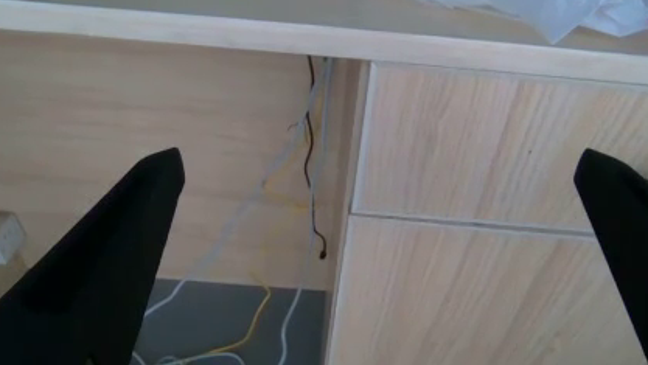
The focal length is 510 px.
larger camera distance the spot at pixel column 249, row 333 or the spot at pixel column 356, row 333: spot at pixel column 249, row 333
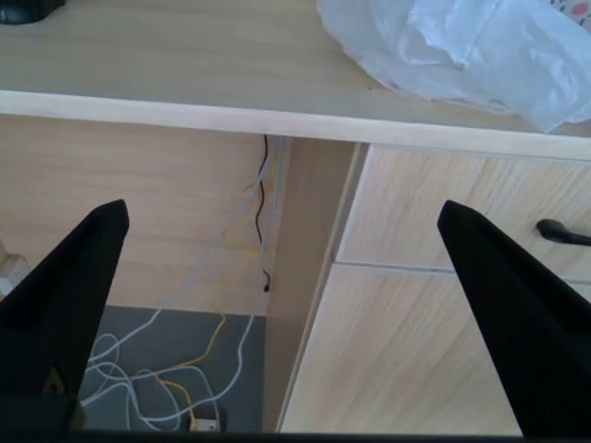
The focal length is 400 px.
larger camera distance the spot at pixel column 381, row 261 or the bag at column 479, row 49: spot at pixel column 381, row 261
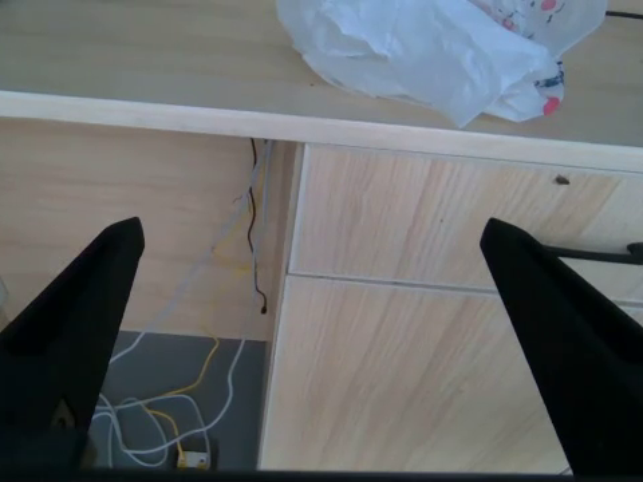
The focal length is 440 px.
larger camera distance the spot at pixel column 512, row 406 or the spot at pixel column 478, row 322: spot at pixel column 512, row 406
